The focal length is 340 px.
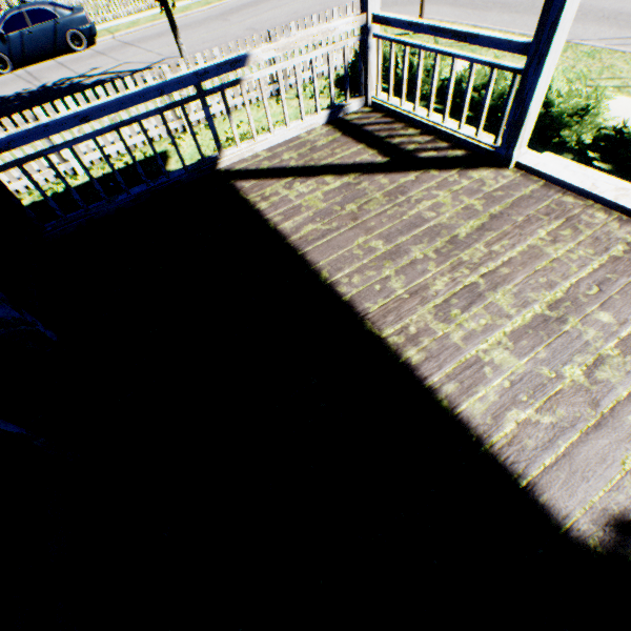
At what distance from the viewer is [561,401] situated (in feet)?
7.20

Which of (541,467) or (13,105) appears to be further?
(13,105)

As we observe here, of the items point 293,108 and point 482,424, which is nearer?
point 482,424

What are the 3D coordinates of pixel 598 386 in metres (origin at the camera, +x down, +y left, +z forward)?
(0.46, -1.85, 2.22)

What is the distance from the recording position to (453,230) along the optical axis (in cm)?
327

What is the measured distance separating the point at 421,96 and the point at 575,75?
3.13 metres

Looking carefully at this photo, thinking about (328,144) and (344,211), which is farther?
(328,144)

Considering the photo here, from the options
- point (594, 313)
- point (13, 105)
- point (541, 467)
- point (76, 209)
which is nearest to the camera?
point (541, 467)

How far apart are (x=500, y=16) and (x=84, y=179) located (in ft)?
40.5

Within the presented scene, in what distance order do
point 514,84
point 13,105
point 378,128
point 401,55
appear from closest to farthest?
point 514,84, point 378,128, point 401,55, point 13,105

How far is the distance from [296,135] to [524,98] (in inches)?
112

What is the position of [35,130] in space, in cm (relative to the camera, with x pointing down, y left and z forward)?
(-186, 281, 334)

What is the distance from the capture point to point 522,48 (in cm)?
314

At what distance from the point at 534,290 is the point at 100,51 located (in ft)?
61.6

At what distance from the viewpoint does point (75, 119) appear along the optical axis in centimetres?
345

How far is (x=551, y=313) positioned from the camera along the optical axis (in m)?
2.59

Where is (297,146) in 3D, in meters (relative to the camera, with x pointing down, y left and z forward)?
(-2.36, 0.26, 4.68)

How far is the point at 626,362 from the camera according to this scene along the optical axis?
7.54 feet

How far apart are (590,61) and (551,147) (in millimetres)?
3981

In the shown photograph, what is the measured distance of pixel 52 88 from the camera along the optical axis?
37.2 feet

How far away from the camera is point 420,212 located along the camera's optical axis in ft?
11.5

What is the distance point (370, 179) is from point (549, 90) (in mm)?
3880

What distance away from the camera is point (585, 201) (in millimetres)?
3297
